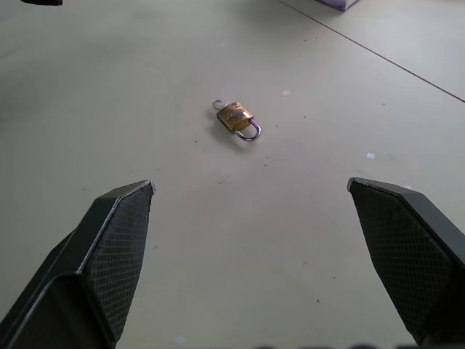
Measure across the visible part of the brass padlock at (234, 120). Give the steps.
Actual size: about 2.4 cm
Endpoints: (226, 128), (246, 109)
Apparent size = sqrt((246 - 226)^2 + (128 - 109)^2) = 28 px
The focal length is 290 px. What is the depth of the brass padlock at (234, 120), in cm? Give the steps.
Distance = focal length * actual size / apparent size = 290 * 2.4 / 28 = 24.9 cm
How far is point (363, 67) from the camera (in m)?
0.281
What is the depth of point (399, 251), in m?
0.073
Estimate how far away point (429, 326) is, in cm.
6.3
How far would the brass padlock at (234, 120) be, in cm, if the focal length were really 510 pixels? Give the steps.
Distance = focal length * actual size / apparent size = 510 * 2.4 / 28 = 43.7 cm
